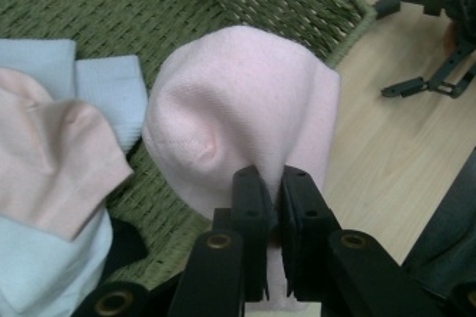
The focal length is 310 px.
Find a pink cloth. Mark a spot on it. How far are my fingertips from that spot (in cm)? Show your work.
Where the fingertips would meet: at (266, 192), depth ≈ 11.4 cm
Pink cloth: at (42, 165), depth ≈ 20.5 cm
Forward = object depth - fingertip depth = 20.5 - 11.4 = 9.1 cm
Right of the fingertips ≈ -14.1 cm
Down from the fingertips ≈ -1.2 cm
Straight-line distance = sqrt(forward^2 + right^2 + down^2) = sqrt(9.1^2 + (-14.1)^2 + (-1.2)^2) = 16.8 cm
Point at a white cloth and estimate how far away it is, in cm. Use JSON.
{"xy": [43, 268], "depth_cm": 20.1}
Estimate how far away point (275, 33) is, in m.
0.270
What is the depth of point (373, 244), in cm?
6.7
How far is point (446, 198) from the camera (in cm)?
42.2
